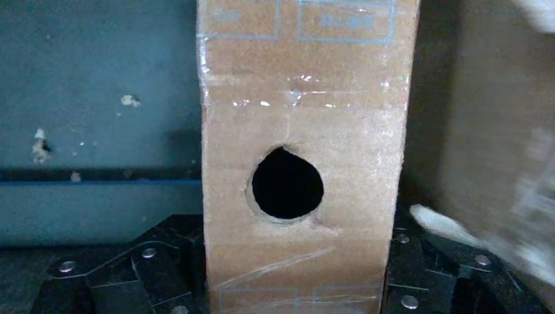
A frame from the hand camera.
Q1. The point at (x=353, y=273) or the point at (x=155, y=11), farther from camera?
A1. The point at (x=155, y=11)

Q2. depth of the point at (x=13, y=207)
A2. Approximately 226 millimeters

Q3. the camera and the point at (x=48, y=234) less than 500 millimeters apart? (yes/no)
A3. Yes

